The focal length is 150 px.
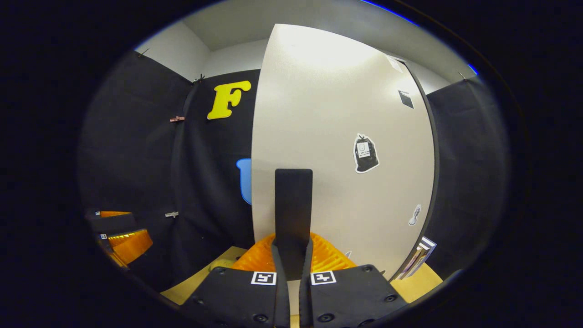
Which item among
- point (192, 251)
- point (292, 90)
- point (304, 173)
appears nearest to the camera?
point (304, 173)

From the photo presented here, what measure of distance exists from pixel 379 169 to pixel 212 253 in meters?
1.18

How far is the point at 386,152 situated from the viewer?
17.8cm

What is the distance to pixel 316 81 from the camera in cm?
17.3

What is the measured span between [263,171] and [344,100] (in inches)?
6.04

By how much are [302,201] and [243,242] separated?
0.85 metres

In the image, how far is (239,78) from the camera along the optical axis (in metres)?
0.78

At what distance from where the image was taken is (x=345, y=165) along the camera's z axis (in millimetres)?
176

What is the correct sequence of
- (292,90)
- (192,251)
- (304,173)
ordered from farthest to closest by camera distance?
(192,251)
(292,90)
(304,173)

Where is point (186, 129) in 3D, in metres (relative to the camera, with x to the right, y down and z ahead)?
(-0.712, -0.287, 0.759)

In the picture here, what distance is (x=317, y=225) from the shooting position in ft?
0.56

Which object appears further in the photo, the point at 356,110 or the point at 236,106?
the point at 236,106

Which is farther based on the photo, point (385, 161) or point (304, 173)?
point (385, 161)

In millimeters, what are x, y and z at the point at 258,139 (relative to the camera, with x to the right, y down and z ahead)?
(-42, -40, 173)

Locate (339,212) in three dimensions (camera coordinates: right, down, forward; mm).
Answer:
(61, 66, 175)

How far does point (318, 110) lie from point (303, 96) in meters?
0.03

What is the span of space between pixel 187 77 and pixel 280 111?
1.26 m

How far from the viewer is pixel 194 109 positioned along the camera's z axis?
2.533ft

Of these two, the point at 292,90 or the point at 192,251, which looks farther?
the point at 192,251

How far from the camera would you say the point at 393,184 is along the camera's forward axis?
7.08 inches

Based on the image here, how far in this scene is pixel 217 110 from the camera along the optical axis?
2.514 ft

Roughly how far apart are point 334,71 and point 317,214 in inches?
9.29

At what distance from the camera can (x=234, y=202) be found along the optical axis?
74.4 centimetres
